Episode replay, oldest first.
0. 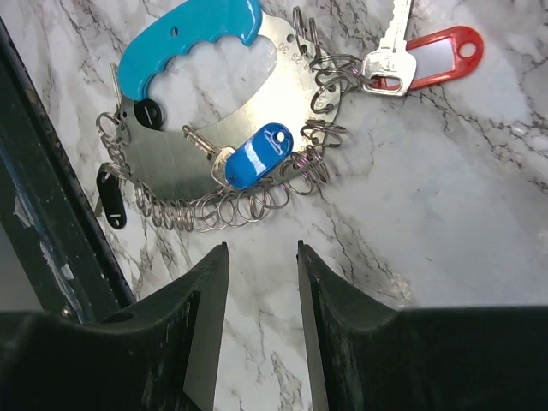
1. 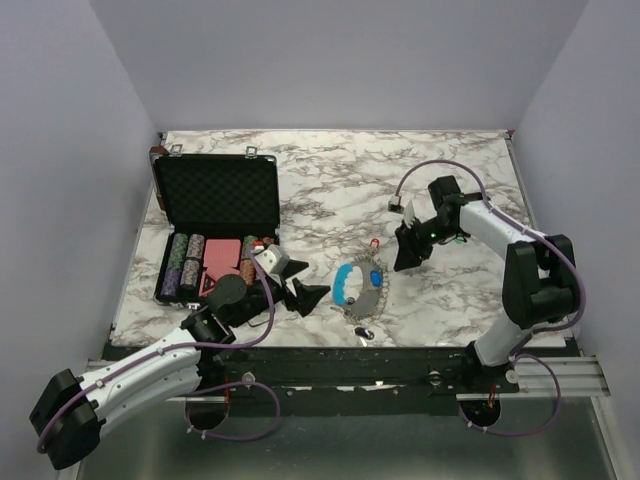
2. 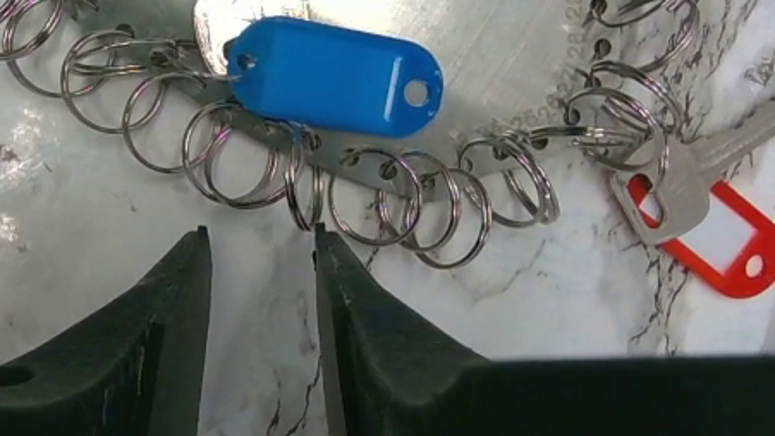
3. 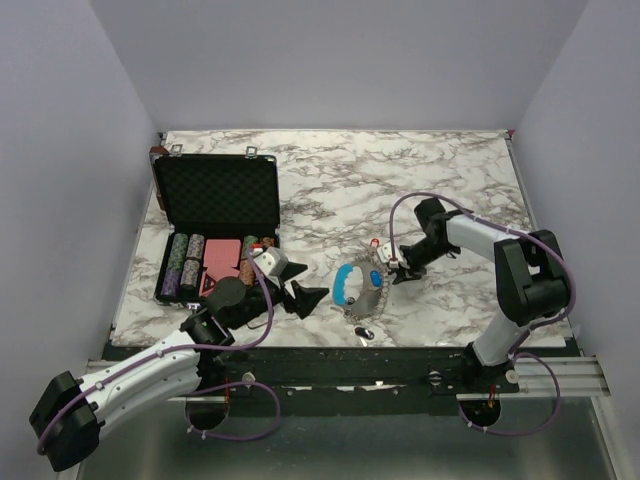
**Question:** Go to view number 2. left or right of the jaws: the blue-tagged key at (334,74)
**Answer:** right

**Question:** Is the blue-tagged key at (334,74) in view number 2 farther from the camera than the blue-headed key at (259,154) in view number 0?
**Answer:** No

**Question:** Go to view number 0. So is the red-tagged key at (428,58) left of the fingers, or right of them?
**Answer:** right

